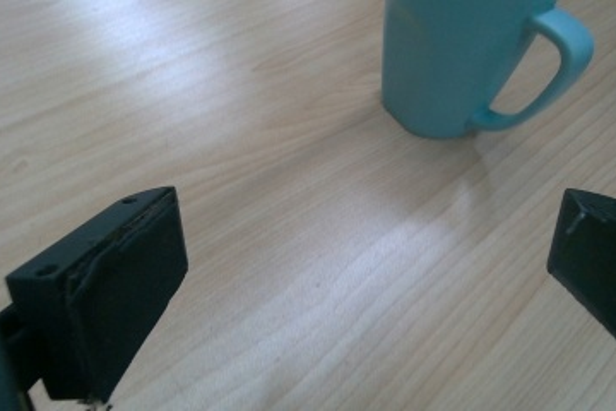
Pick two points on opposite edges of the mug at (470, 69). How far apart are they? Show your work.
Actual span ≈ 10.8 cm
Opposite edges: (382, 69), (584, 69)
Span in the image = 584 - 382 = 202 px
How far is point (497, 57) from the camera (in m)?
0.185
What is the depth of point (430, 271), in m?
0.196
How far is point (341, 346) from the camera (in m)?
0.174
